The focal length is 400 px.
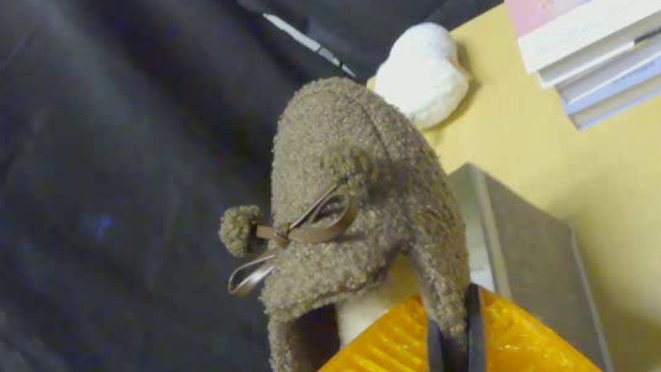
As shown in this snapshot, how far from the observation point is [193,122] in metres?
0.667

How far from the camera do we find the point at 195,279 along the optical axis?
608mm

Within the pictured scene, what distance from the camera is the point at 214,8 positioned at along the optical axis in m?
0.720

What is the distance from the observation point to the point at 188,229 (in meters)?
0.623

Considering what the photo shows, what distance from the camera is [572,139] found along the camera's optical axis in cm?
37.3

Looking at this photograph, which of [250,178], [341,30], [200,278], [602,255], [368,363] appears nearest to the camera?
[368,363]

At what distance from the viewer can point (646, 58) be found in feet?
0.920

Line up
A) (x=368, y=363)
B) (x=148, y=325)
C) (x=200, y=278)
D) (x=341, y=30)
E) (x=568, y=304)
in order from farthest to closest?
1. (x=341, y=30)
2. (x=200, y=278)
3. (x=148, y=325)
4. (x=568, y=304)
5. (x=368, y=363)

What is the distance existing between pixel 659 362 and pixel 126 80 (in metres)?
0.796

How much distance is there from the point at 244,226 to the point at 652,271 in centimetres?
32.0

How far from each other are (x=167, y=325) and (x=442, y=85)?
57.1 cm

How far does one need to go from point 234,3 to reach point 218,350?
2.402 feet

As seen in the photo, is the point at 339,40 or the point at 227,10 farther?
the point at 339,40

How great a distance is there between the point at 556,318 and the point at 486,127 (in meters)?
0.326

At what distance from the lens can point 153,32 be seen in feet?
2.134

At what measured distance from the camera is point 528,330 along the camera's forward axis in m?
0.103

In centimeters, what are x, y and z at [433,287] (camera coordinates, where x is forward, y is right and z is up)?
(12.2, 3.0, -3.7)

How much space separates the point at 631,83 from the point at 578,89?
5.7 cm

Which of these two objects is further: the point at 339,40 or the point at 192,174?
the point at 339,40

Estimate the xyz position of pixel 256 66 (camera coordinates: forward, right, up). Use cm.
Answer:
(76.4, -15.8, 26.0)

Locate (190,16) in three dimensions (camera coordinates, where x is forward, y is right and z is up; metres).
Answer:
(0.693, -0.295, 0.349)

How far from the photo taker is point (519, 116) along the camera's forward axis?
0.447 m
